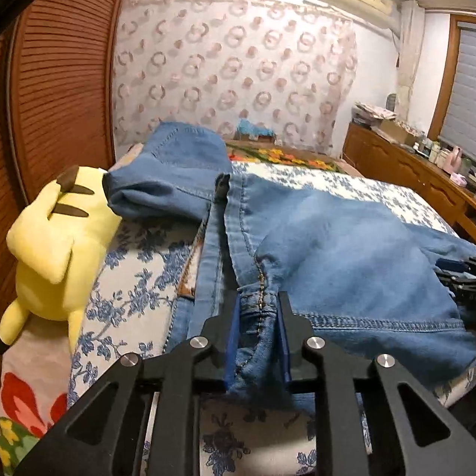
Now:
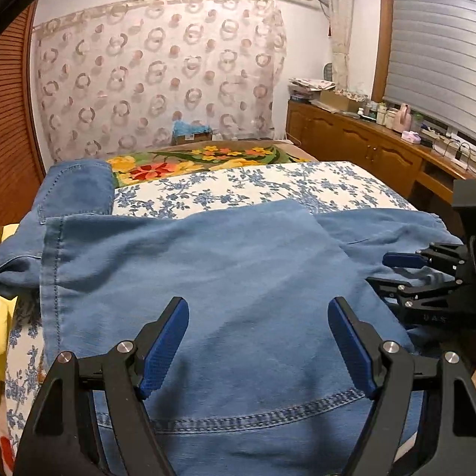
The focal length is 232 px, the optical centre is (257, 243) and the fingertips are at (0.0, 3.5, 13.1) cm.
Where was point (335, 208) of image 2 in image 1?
[404, 221]
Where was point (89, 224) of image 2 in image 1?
[263, 186]
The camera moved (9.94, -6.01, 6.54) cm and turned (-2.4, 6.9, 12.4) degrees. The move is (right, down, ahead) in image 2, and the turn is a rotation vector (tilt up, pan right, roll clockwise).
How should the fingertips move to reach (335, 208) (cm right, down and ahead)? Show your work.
Match in image 1: (404, 221)
Lens distortion: too large to triangulate
Estimated depth ~ 34.8 cm
Right of the camera ~ 12.2 cm
Down from the camera ~ -5.5 cm
Offset = (right, down, depth) - fingertips = (12.2, -5.5, 34.8) - (0.0, 3.5, 13.1) = (12.2, -9.0, 21.7) cm
If I closed now, would that point be between the fingertips? no
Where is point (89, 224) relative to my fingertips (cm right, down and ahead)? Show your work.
Match in image 1: (263, 186)
Lens distortion: too large to triangulate
Estimated depth ~ 16.9 cm
Right of the camera ~ -15.3 cm
Down from the camera ~ -1.7 cm
Offset = (right, down, depth) - fingertips = (-15.3, -1.7, 16.9) - (0.0, 3.5, 13.1) = (-15.3, -5.2, 3.8) cm
If I closed now, would that point be between the fingertips? no
